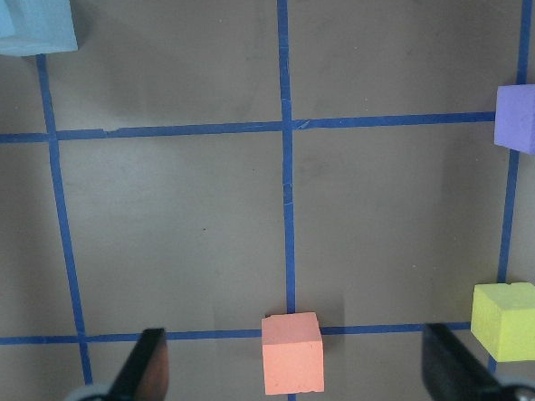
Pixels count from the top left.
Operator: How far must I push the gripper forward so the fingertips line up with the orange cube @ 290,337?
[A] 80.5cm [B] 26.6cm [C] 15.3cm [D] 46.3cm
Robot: [B]
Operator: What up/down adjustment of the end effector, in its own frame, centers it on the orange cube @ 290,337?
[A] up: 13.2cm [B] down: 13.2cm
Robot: [B]
